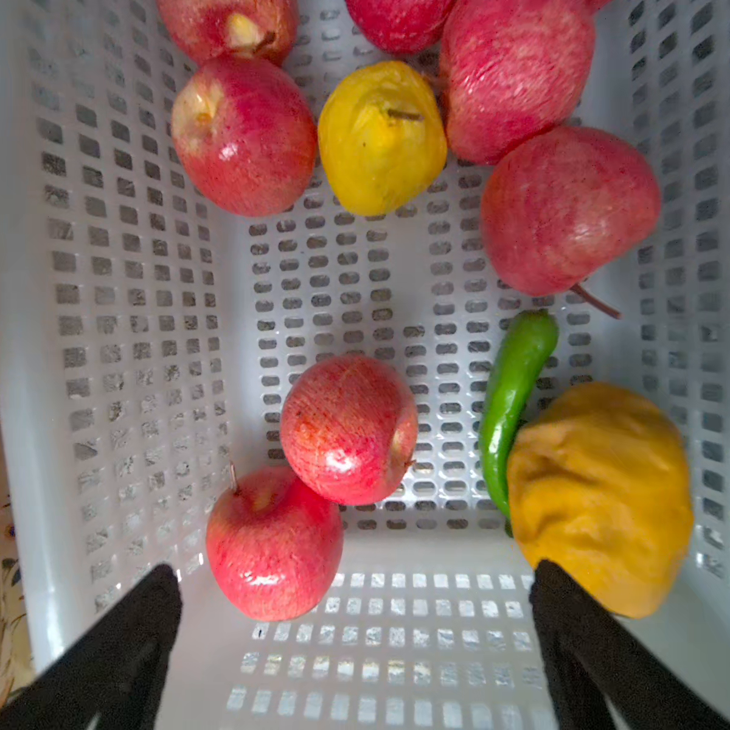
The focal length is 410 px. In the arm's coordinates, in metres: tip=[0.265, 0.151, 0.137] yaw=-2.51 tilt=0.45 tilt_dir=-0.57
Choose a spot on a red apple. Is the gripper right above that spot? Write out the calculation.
Red apple: at (350, 412)
Going straight down, the gripper lands at: (381, 482)
Error right in the image ≈ -0.011 m
Error up in the image ≈ 0.027 m
Image right, in the arm's axes = (cos(yaw), sin(yaw)) = (cos(-2.51), sin(-2.51)) = (-0.807, -0.590)
Image up, in the arm's axes = (-sin(yaw), cos(yaw)) = (0.590, -0.807)
Move = error right × image right + error up × image up = -0.011 × (-0.807, -0.590) + 0.027 × (0.590, -0.807) = (0.025, -0.015) m
New position = tip + move = (0.265, 0.151) + (0.025, -0.015) = (0.290, 0.136) m
Distance to move = √(0.025² + (-0.015)²) = 0.029 m
Lined up (within 0.02 m)? 0.029 ≥ 0.02, so no
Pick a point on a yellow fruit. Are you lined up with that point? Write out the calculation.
Yellow fruit: at (597, 467)
Going straight down, the gripper lands at: (381, 482)
Error right in the image ≈ 0.079 m
Error up in the image ≈ 0.010 m
Image right, in the arm's axes = (cos(yaw), sin(yaw)) = (cos(-2.51), sin(-2.51)) = (-0.807, -0.590)
Image up, in the arm's axes = (-sin(yaw), cos(yaw)) = (0.590, -0.807)
Move = error right × image right + error up × image up = 0.079 × (-0.807, -0.590) + 0.010 × (0.590, -0.807) = (-0.058, -0.055) m
New position = tip + move = (0.265, 0.151) + (-0.058, -0.055) = (0.207, 0.096) m
Distance to move = √((-0.058)² + (-0.055)²) = 0.080 m
Lined up (within 0.02 m)? 0.080 ≥ 0.02, so no
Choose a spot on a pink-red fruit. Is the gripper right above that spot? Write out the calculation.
Pink-red fruit: at (573, 191)
Going straight down, the gripper lands at: (381, 482)
Error right in the image ≈ 0.066 m
Error up in the image ≈ 0.100 m
Image right, in the arm's axes = (cos(yaw), sin(yaw)) = (cos(-2.51), sin(-2.51)) = (-0.807, -0.590)
Image up, in the arm's axes = (-sin(yaw), cos(yaw)) = (0.590, -0.807)
Move = error right × image right + error up × image up = 0.066 × (-0.807, -0.590) + 0.100 × (0.590, -0.807) = (0.006, -0.120) m
New position = tip + move = (0.265, 0.151) + (0.006, -0.120) = (0.271, 0.031) m
Distance to move = √(0.006² + (-0.120)²) = 0.120 m
Lined up (within 0.02 m)? 0.120 ≥ 0.02, so no
